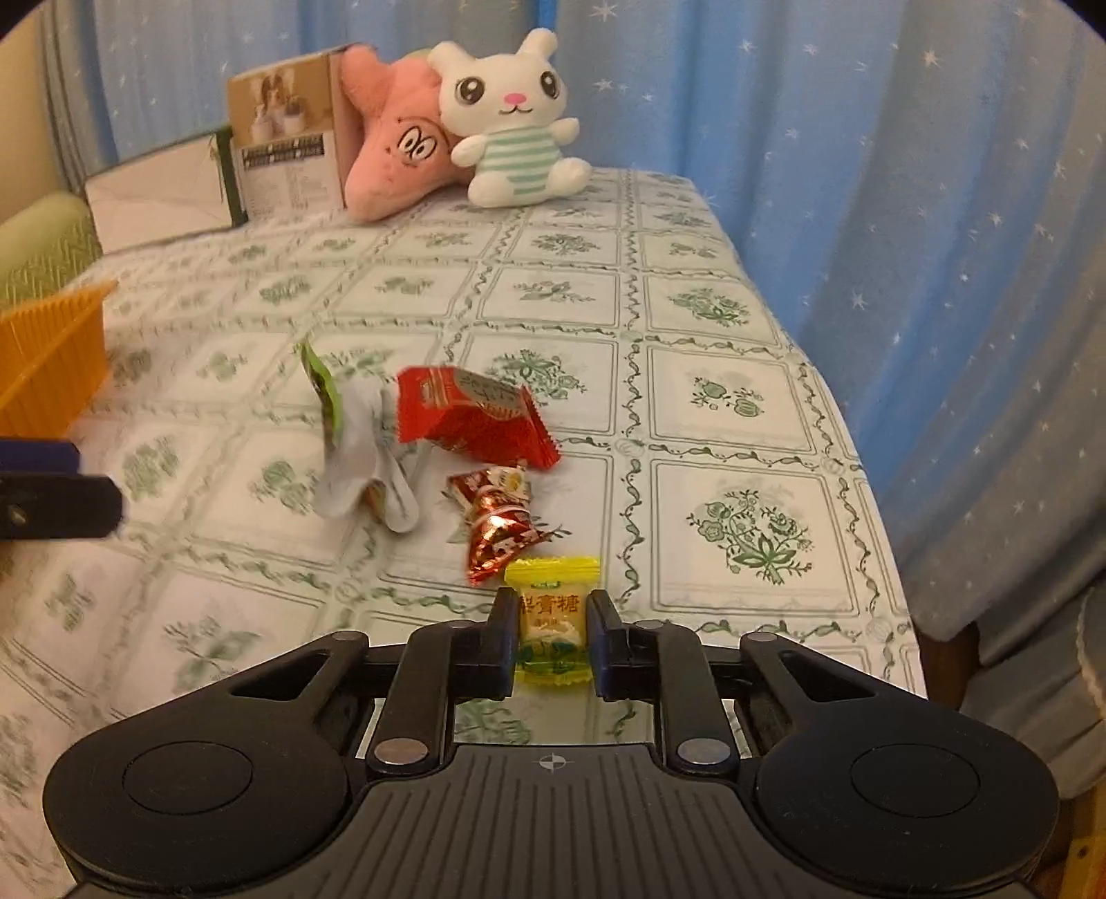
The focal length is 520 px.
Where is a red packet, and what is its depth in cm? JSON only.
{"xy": [462, 410], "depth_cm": 19.7}
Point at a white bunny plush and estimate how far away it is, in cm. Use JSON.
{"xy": [504, 101], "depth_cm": 36.2}
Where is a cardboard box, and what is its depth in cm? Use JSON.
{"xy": [297, 129], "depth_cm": 39.5}
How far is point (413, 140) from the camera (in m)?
0.413
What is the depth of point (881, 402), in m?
0.689
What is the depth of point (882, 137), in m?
0.444
